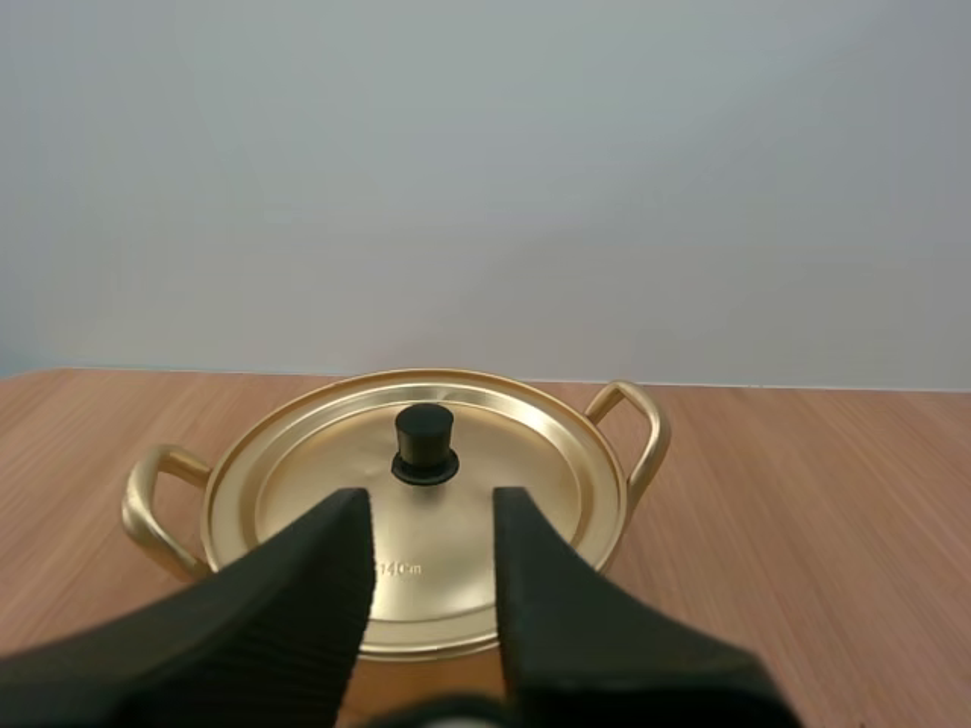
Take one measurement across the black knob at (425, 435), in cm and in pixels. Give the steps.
Physical size: about 3.2 cm
Endpoints: (425, 402), (425, 484)
Apparent size = 484 - 402 = 82 px
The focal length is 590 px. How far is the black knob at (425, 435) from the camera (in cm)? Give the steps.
Distance from the camera = focal length * physical size / apparent size = 590 * 3.2 / 82 = 23.0 cm
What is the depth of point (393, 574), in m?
0.198
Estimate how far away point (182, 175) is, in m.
0.377
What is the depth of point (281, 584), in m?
0.079
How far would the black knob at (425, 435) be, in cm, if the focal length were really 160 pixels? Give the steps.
Distance from the camera = focal length * physical size / apparent size = 160 * 3.2 / 82 = 6.2 cm
